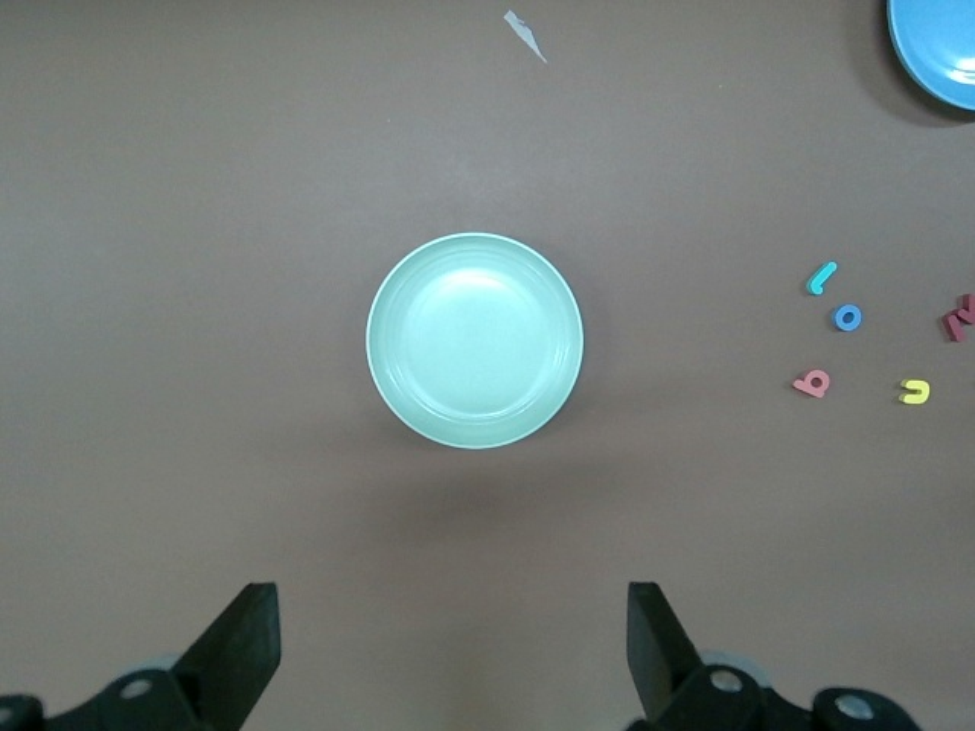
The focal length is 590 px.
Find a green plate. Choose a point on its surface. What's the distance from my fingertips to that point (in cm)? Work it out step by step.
Where the fingertips would meet: pixel (455, 595), depth ≈ 16.4 cm
Green plate: pixel (474, 341), depth ≈ 56.0 cm
Ahead = object depth - fingertip depth = 56.0 - 16.4 = 39.6 cm
Right of the fingertips ≈ -0.6 cm
Down from the fingertips ≈ -9.1 cm
Distance = sqrt(ahead^2 + right^2 + down^2) = sqrt(39.6^2 + (-0.6)^2 + (-9.1)^2) = 40.6 cm
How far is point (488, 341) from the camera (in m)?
0.560
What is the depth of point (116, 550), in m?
0.593
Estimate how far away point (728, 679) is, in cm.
10.3
